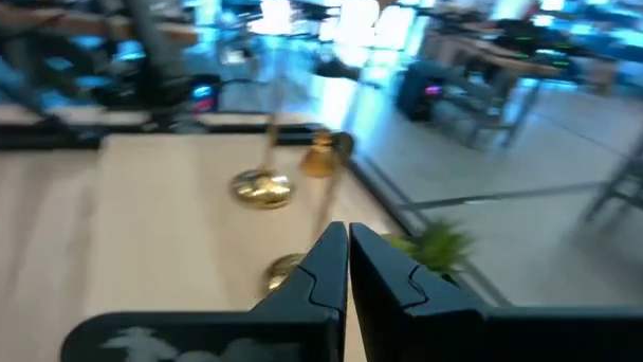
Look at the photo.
### The point at [400, 170] and the point at [262, 72]: which one is nearer to the camera?
The point at [400, 170].

### am i right that the point at [621, 263] is further from camera than the point at [418, 156]
True or false?
False.

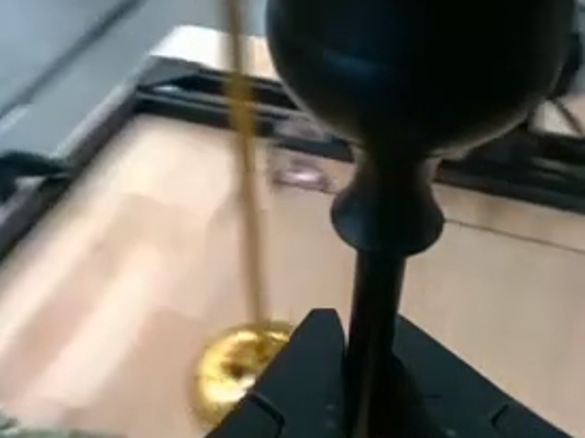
### The point at [520, 220] and the point at [37, 56]: which one is nearer to the camera?
The point at [520, 220].

### am i right that the point at [409, 26] is further from camera than the point at [3, 326]
True or false?
False.

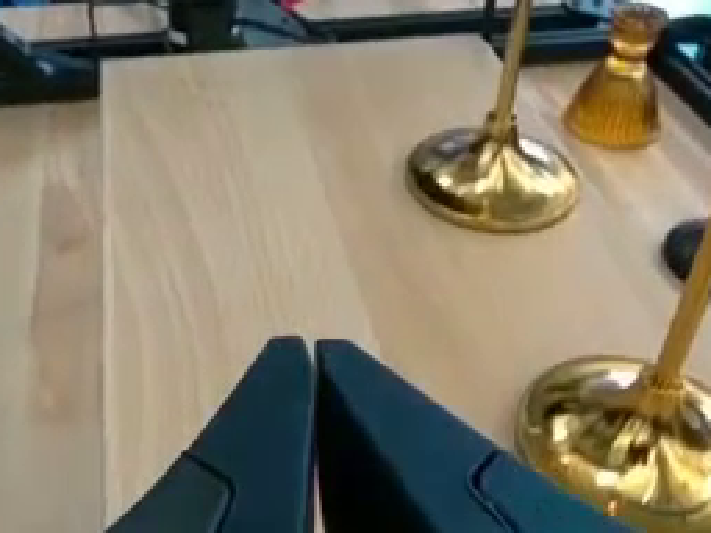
### The point at [587, 156] and the point at [151, 26]: which one is nearer to the camera?
The point at [587, 156].

### am i right that the point at [434, 120] is further from camera than the point at [429, 428]
True or false?
True.

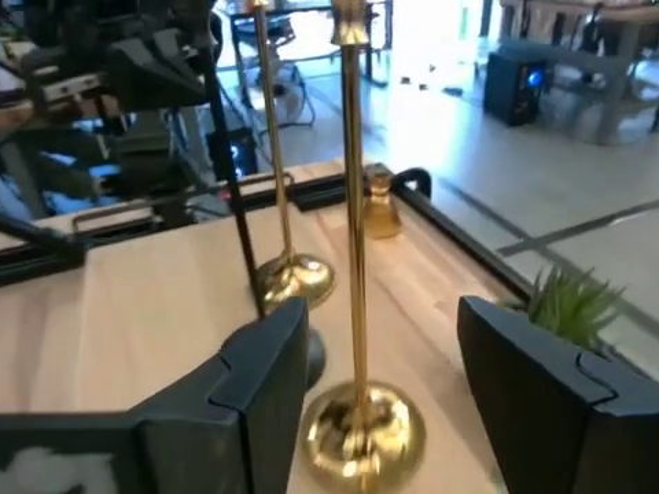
### The point at [234, 350] and the point at [298, 294]: which one is nearer to the camera?
The point at [234, 350].

### am i right that the point at [532, 220] is further from camera than the point at [569, 95]
True or false?
False.

